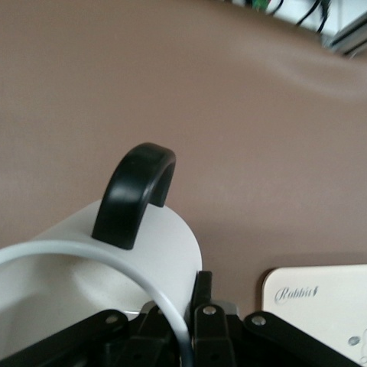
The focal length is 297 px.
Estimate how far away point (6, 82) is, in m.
0.375
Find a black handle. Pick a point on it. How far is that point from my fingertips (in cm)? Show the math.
Where the fingertips would meet: pixel (193, 298), depth ≈ 16.4 cm
Black handle: pixel (134, 195), depth ≈ 10.1 cm
Forward = object depth - fingertip depth = 10.1 - 16.4 = -6.3 cm
Right of the fingertips ≈ -1.6 cm
Down from the fingertips ≈ -5.9 cm
Straight-line distance = sqrt(forward^2 + right^2 + down^2) = sqrt((-6.3)^2 + (-1.6)^2 + (-5.9)^2) = 8.8 cm
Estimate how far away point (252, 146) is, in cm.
49.5
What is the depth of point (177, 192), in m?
0.445
